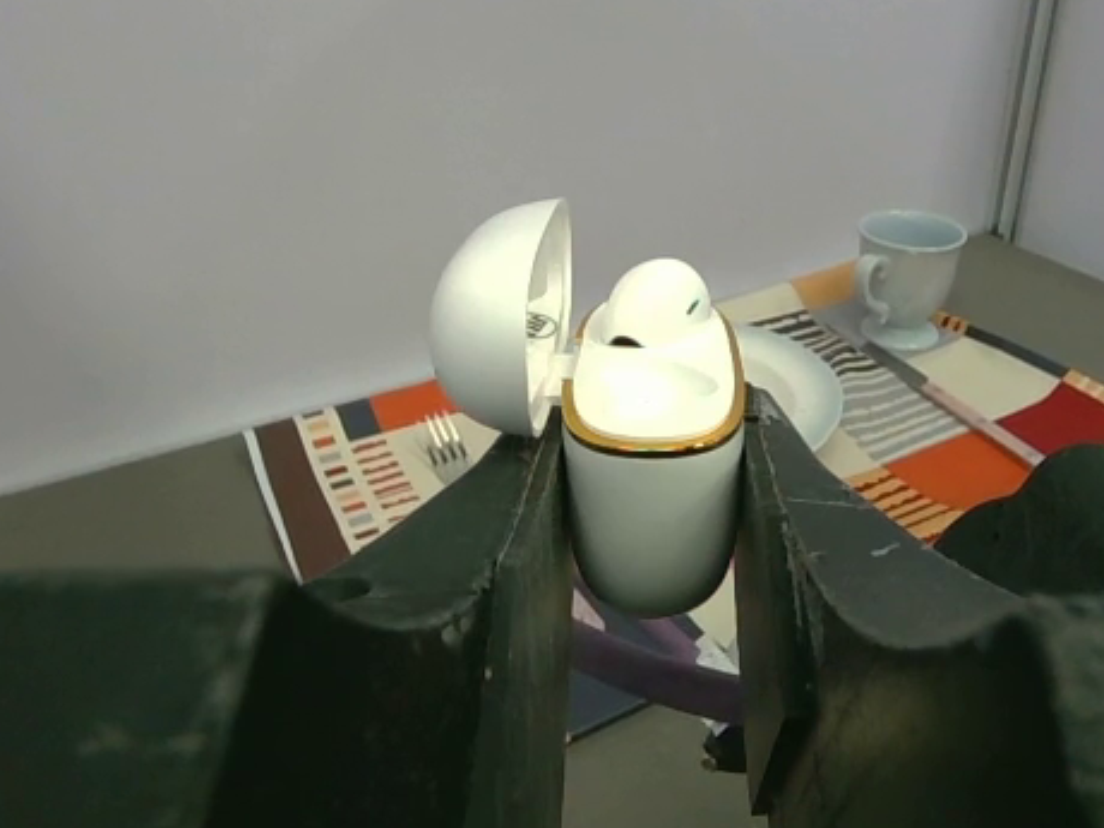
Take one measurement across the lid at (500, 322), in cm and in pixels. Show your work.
Real size ≈ 2.6 cm
Endpoints: (500, 214), (500, 430)
Size in the image = 430 - 214 = 216 px
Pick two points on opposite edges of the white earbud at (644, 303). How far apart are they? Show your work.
Real size ≈ 1.4 cm
Endpoints: (608, 303), (709, 303)
Size in the image = 709 - 608 = 101 px
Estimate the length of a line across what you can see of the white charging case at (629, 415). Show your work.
Real size ≈ 5.0 cm
Endpoints: (486, 221), (731, 553)
Size in the image = √((731 - 486)² + (553 - 221)²) = 413 px
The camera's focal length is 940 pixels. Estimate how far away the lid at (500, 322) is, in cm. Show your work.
Depth = focal length × real size / size in the image = 940 × 2.6 / 216 = 11.3 cm
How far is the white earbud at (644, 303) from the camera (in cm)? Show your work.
Depth = focal length × real size / size in the image = 940 × 1.4 / 101 = 13.0 cm
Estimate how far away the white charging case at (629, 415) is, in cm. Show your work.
Depth = focal length × real size / size in the image = 940 × 5.0 / 413 = 11.4 cm
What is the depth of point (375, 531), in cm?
55.5
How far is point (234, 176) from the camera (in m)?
0.623
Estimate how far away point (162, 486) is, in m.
0.596
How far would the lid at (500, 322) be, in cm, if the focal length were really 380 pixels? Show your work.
Depth = focal length × real size / size in the image = 380 × 2.6 / 216 = 4.6 cm
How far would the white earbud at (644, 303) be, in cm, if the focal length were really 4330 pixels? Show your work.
Depth = focal length × real size / size in the image = 4330 × 1.4 / 101 = 60.0 cm
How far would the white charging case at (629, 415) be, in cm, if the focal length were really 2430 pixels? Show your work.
Depth = focal length × real size / size in the image = 2430 × 5.0 / 413 = 29.4 cm
